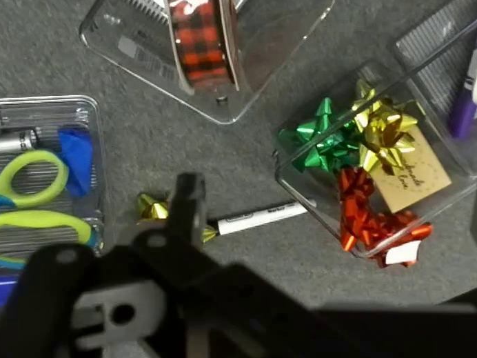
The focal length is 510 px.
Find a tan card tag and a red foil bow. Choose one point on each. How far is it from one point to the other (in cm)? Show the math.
Tan card tag: at (422, 179), depth ≈ 38.9 cm
Red foil bow: at (370, 227), depth ≈ 39.4 cm
Gap in the image plane ≈ 5.4 cm
Depth gap = 39.4 - 38.9 = 0.5 cm
Distance = √(gap in the image plane² + depth gap²) = √(5.4² + 0.5²) = 5.4 cm
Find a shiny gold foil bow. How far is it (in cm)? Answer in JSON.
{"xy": [382, 121], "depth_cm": 35.9}
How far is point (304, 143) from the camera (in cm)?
38.4
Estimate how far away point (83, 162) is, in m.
0.363
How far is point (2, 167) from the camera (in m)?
0.364
